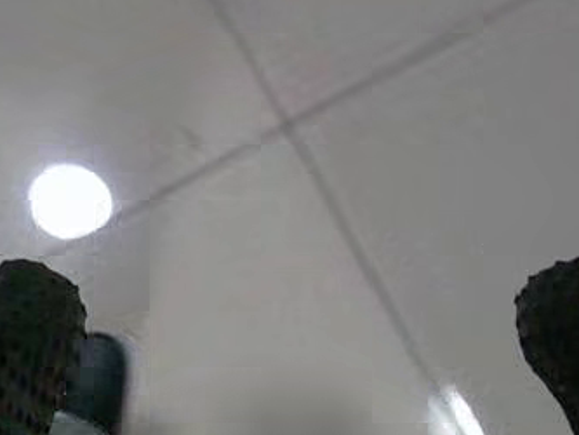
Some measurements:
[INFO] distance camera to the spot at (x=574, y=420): 9.2 cm
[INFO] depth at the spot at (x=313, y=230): 63.3 cm
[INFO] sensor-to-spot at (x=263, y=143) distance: 63.3 cm
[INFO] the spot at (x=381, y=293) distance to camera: 63.5 cm
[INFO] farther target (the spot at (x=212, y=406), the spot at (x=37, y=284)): the spot at (x=212, y=406)
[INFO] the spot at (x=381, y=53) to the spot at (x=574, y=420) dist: 60.5 cm
